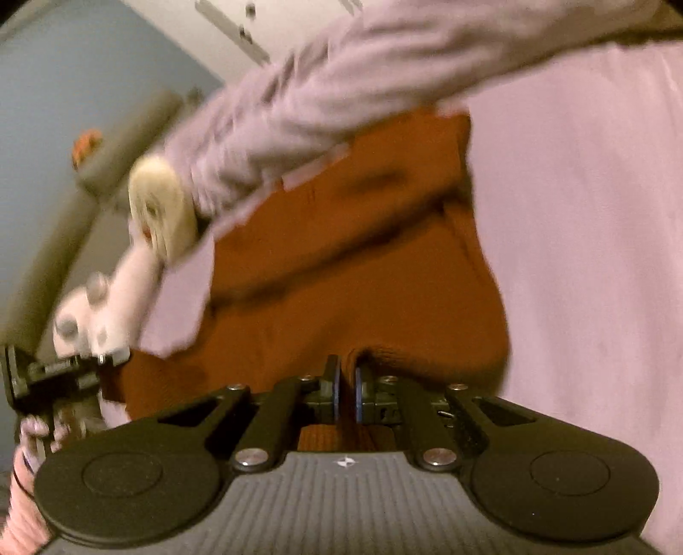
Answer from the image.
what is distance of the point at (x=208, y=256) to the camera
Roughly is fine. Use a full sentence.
The z-distance from the camera to the point at (x=208, y=256) is 25 in.
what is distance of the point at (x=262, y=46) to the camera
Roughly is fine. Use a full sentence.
The z-distance from the camera to the point at (x=262, y=46) is 67 in.
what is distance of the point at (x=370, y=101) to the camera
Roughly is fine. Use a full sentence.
The z-distance from the camera to the point at (x=370, y=101) is 16 in.
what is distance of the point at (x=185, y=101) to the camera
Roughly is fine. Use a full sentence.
The z-distance from the camera to the point at (x=185, y=101) is 61 in.
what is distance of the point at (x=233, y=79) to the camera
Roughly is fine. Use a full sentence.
The z-distance from the camera to the point at (x=233, y=79) is 79 in.
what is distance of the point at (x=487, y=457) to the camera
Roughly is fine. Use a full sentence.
The z-distance from the camera to the point at (x=487, y=457) is 2 in.
